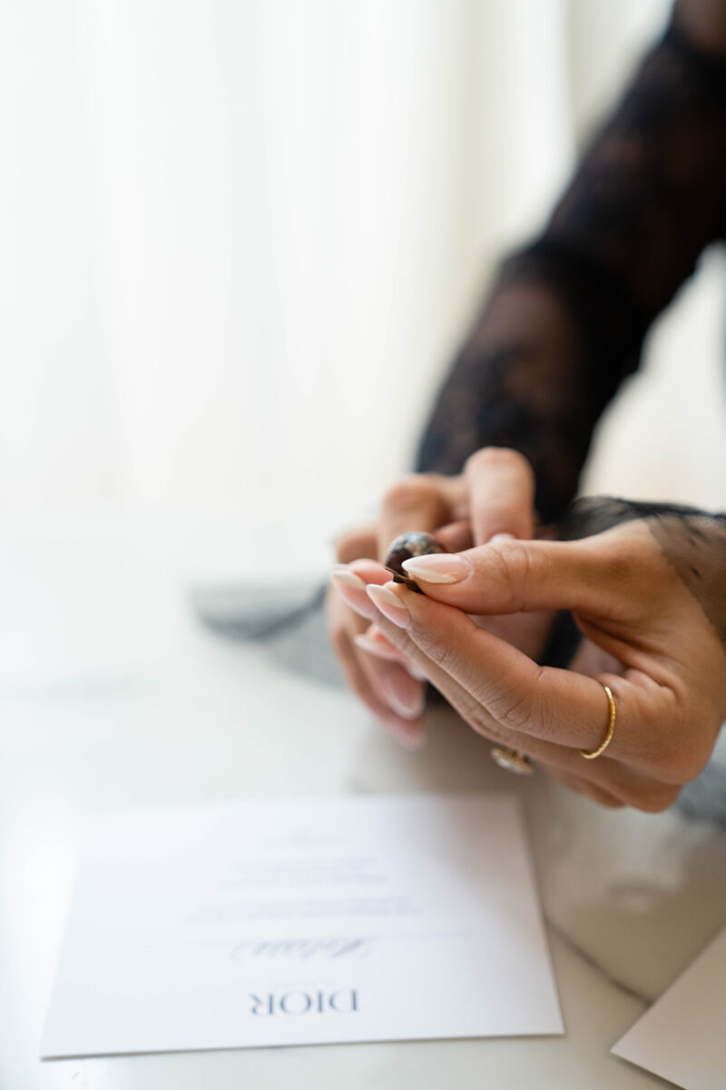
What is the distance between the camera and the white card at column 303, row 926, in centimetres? 39.4 centimetres
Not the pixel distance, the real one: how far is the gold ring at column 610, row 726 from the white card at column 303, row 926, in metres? 0.101 metres
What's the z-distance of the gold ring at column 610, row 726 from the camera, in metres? 0.372 metres
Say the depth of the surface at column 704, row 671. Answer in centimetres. 38.0 centimetres
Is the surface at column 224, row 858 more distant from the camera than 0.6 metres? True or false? false
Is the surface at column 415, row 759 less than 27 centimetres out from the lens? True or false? false
